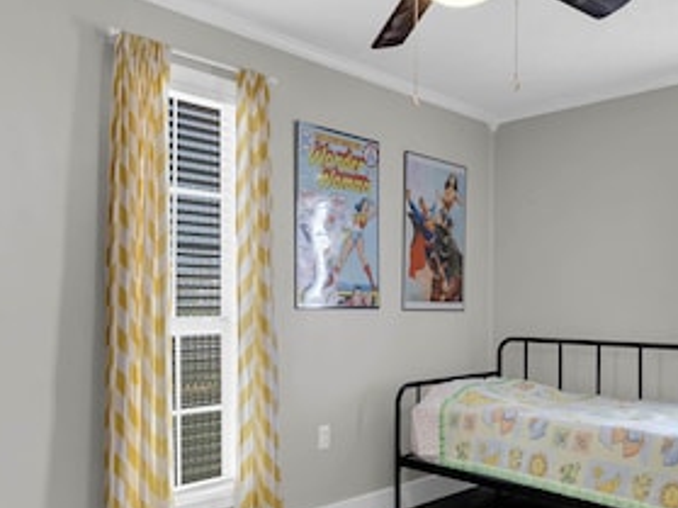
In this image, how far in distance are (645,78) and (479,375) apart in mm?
1993

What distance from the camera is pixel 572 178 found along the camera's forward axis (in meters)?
4.23

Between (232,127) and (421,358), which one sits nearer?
(232,127)

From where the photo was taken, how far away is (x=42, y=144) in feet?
8.24

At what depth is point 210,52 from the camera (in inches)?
121

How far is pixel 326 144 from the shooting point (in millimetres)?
3563

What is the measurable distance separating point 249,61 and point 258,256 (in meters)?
0.93

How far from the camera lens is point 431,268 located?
4127 mm

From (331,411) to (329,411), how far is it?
0.06 feet

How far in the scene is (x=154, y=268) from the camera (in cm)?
265

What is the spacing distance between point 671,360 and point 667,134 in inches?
49.9

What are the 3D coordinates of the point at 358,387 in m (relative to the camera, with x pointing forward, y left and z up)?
(3.63, -0.10, -0.75)

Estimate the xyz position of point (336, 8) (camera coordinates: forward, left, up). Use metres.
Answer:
(3.04, 0.01, 1.06)

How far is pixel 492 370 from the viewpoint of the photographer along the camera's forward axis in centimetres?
450

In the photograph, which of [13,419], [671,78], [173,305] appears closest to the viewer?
[13,419]

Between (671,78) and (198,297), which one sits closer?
(198,297)

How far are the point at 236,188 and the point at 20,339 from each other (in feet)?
3.79

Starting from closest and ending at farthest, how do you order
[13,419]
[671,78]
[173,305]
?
[13,419]
[173,305]
[671,78]

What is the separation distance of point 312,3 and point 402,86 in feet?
3.64

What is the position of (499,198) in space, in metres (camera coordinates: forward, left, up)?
(4.61, -1.08, 0.36)

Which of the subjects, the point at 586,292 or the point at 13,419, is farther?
the point at 586,292

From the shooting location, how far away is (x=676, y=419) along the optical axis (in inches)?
119

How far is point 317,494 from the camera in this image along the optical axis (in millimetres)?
3364
